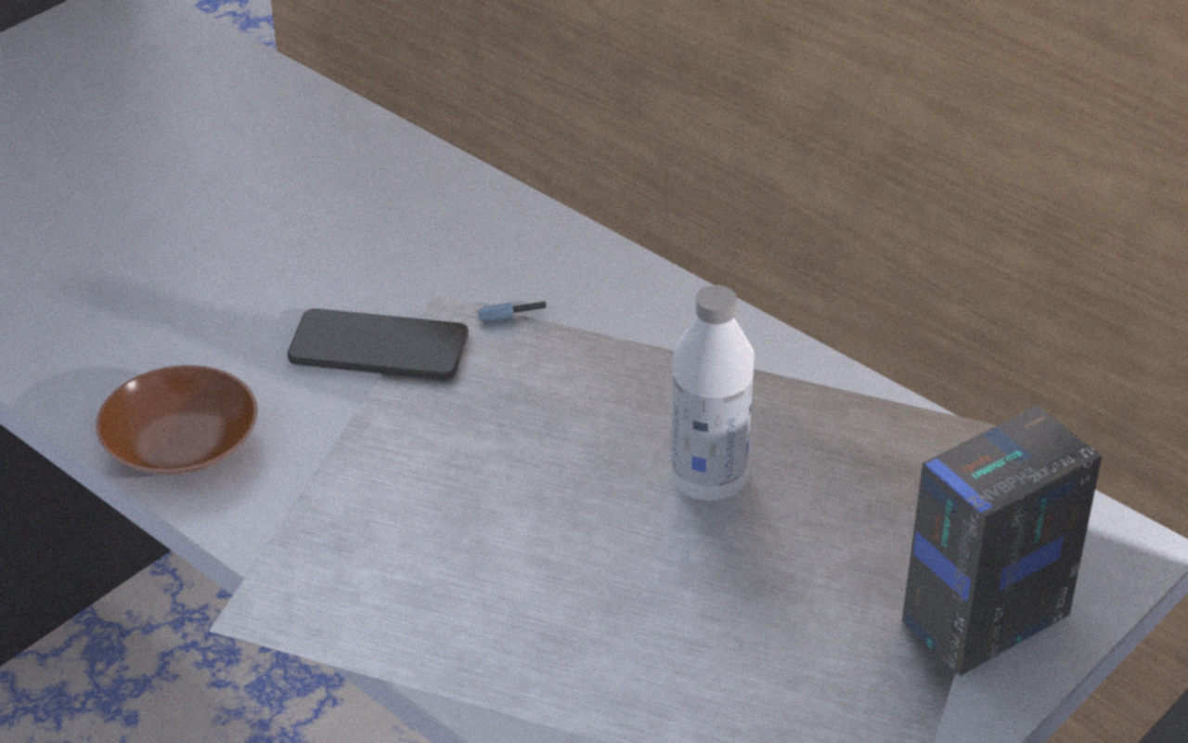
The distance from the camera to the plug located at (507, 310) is 1.85 m.
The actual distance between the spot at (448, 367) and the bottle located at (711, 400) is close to 0.27 m.
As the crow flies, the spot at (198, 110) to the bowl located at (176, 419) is 0.46 m.
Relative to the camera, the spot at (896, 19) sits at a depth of 1.87 m.
